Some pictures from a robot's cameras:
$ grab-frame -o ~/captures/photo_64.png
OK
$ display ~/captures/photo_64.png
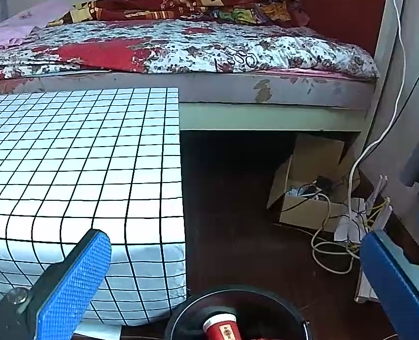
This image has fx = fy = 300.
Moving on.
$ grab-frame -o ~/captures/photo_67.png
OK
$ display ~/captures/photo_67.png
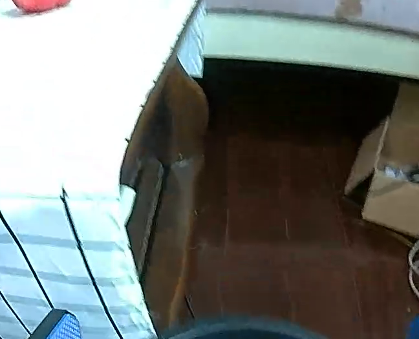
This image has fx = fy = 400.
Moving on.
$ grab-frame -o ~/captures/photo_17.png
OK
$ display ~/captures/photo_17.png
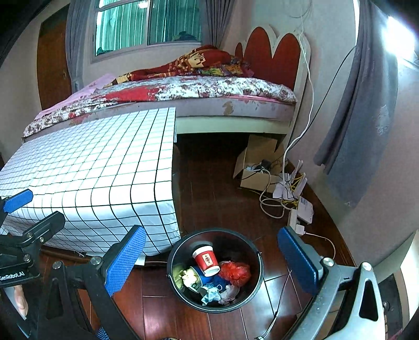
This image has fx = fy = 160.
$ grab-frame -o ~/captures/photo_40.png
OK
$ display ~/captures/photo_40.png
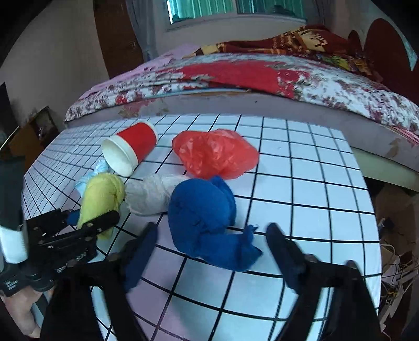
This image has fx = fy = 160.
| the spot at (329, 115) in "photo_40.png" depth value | 27.3 centimeters |
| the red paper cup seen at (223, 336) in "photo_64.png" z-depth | 51.7 centimeters |
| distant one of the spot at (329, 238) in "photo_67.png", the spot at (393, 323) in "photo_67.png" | the spot at (329, 238) in "photo_67.png" |
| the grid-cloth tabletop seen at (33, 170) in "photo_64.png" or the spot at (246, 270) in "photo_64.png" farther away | the spot at (246, 270) in "photo_64.png" |
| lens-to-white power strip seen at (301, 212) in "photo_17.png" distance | 73.3 centimeters |
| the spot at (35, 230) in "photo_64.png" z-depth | 36.2 centimeters |
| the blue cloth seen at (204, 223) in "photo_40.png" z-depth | 12.1 centimeters |
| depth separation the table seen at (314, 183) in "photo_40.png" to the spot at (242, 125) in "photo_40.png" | 10.8 centimeters |
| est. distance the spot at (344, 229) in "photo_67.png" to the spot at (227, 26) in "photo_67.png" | 46.5 centimeters |
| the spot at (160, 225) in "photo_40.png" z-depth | 16.3 centimeters |
